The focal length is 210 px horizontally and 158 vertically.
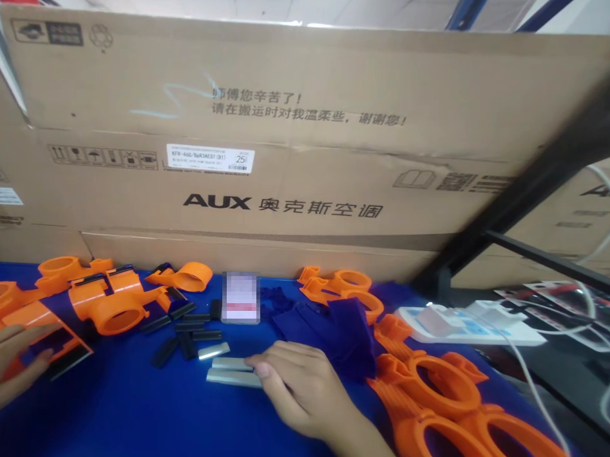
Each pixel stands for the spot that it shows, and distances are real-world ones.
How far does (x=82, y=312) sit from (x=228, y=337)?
0.269m

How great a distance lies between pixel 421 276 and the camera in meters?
0.656

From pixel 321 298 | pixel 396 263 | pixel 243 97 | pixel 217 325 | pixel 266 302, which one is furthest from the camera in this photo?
pixel 396 263

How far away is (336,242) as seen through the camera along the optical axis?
1.726ft

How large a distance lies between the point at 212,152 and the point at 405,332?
0.537 metres

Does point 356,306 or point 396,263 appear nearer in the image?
point 356,306

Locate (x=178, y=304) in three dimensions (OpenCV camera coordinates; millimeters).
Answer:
(-245, 203, 357)

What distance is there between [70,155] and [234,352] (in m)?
0.526

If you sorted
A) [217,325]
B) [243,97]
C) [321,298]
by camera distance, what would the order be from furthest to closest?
[321,298] > [217,325] > [243,97]

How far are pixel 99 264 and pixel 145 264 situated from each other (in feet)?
0.365

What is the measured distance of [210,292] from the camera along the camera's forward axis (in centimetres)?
43.3

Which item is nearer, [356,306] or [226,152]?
[226,152]

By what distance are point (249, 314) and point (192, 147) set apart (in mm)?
417

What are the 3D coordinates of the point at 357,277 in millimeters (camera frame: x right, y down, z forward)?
(114, 155, 575)

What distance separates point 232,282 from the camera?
43.7 centimetres

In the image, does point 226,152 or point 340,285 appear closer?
point 226,152

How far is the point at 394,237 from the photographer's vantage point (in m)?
0.544

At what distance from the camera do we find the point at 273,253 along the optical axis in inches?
20.06

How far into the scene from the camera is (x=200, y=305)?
397mm

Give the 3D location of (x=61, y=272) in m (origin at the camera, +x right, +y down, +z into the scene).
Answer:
(-0.527, 0.135, 0.311)

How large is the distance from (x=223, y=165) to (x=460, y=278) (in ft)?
2.096

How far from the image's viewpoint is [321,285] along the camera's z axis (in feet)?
1.682

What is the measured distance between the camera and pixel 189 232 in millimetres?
409
